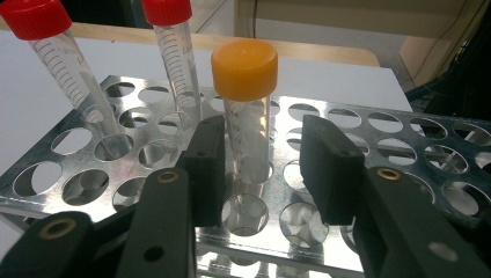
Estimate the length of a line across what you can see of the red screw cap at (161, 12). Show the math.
True size ≈ 2.0 cm
Endpoints: (145, 12), (191, 12)
Size in the image = 191 − 145 = 46 px
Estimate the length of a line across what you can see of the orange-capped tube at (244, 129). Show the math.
True size ≈ 5.2 cm
Endpoints: (244, 39), (244, 182)
Size in the image = 182 − 39 = 143 px
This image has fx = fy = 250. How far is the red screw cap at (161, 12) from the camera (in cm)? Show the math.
Distance = focal length × true size / size in the image = 250 × 2.0 / 46 = 10.9 cm
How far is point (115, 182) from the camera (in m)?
0.106
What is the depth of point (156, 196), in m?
0.062
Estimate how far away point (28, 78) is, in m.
0.297
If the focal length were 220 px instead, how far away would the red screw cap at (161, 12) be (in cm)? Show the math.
Distance = focal length × true size / size in the image = 220 × 2.0 / 46 = 9.6 cm
